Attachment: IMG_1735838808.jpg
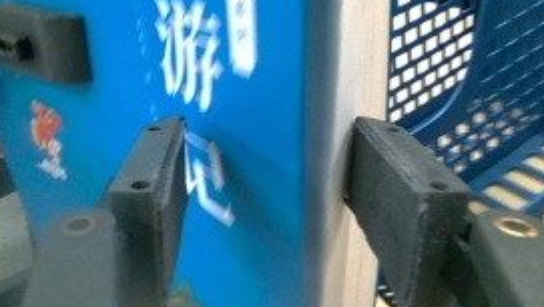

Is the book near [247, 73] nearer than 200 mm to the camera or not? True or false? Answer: True
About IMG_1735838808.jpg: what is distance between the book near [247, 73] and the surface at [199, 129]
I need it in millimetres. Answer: That's roughly 26 mm.
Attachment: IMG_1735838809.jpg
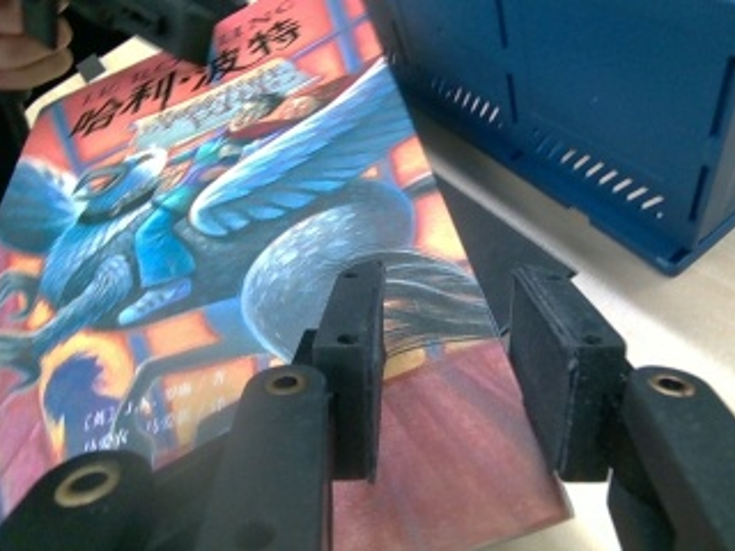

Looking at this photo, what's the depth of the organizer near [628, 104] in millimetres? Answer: Maybe 146 mm.
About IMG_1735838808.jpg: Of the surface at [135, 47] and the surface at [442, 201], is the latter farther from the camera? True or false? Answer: False
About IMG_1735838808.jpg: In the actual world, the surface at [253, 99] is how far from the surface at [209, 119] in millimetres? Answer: Best guess: 17 mm.
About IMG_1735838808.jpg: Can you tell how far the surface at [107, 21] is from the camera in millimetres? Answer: Approximately 122 mm.
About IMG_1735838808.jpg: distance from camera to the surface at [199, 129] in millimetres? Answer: About 117 mm from the camera.
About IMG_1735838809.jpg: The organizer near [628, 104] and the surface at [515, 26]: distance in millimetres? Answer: It comes to 49 mm.
